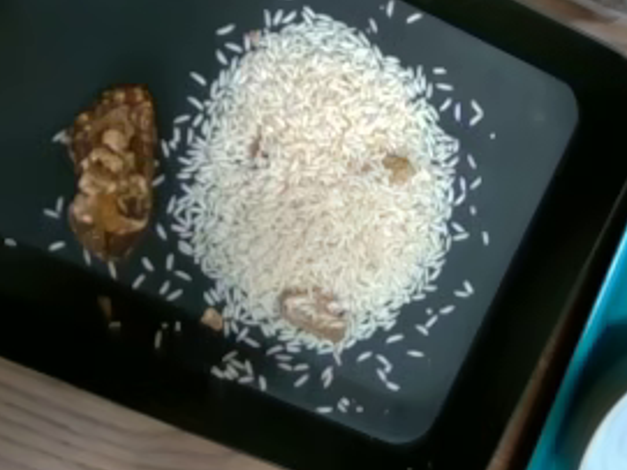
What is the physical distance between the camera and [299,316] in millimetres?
303

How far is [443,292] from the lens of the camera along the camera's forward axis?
0.307 metres

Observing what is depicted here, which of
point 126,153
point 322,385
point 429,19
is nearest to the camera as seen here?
point 126,153

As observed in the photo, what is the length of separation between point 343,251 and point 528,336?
82 mm

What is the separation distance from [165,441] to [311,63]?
0.163 meters

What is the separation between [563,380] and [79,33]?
0.235 m

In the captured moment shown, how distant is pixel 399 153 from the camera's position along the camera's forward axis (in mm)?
293

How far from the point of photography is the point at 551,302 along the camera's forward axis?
29.8 centimetres

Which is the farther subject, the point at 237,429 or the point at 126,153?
the point at 237,429

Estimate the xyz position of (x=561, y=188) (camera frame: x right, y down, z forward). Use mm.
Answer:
(100, -19, 300)

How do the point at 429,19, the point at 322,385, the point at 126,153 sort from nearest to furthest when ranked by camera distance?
1. the point at 126,153
2. the point at 429,19
3. the point at 322,385

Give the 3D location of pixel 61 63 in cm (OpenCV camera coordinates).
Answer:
(-9.5, -6.4, 28.3)

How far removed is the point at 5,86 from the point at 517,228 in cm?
20.7

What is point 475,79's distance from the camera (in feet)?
0.963

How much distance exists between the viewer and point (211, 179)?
0.955 ft

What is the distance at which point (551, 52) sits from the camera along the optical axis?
0.942ft

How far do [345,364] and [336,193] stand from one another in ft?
0.233

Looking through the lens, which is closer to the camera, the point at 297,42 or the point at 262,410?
the point at 297,42

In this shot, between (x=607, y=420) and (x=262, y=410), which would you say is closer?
(x=607, y=420)

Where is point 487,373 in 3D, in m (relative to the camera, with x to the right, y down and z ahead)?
(0.071, 0.056, 0.307)

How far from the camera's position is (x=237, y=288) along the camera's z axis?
0.299 metres

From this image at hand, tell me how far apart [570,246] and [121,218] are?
6.81 inches

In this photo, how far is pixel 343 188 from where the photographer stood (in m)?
0.293
